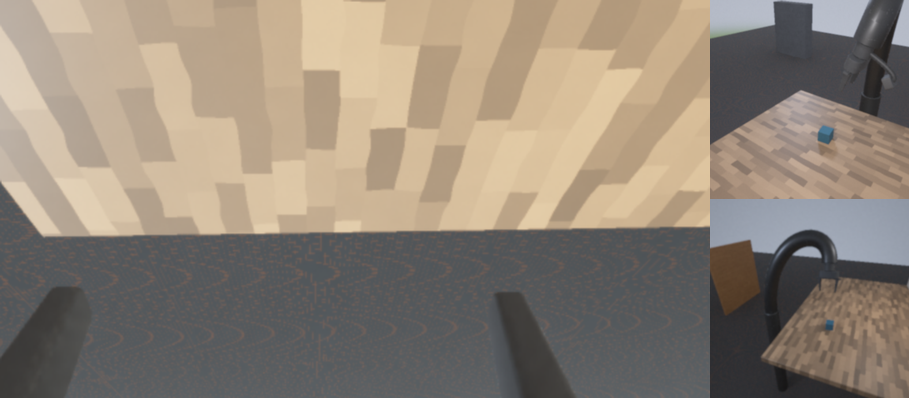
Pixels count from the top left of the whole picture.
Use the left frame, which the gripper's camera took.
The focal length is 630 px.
Say the depth of pixel (338, 7). [millimeters] Answer in a sentence.
=> The camera sees pixel (338, 7) at a depth of 312 mm.
Distance of pixel (708, 142) from the lens? [millimeters] Answer in a sentence.
=> The camera sees pixel (708, 142) at a depth of 422 mm.
How far does pixel (496, 109) lie from the point of view of this shot? [millimeters] Answer in a sentence.
=> The scene depth at pixel (496, 109) is 383 mm.
What's the depth to pixel (71, 276)? [millimeters] Answer in a sentence.
=> As far as I can tell, pixel (71, 276) is 2333 mm from the camera.
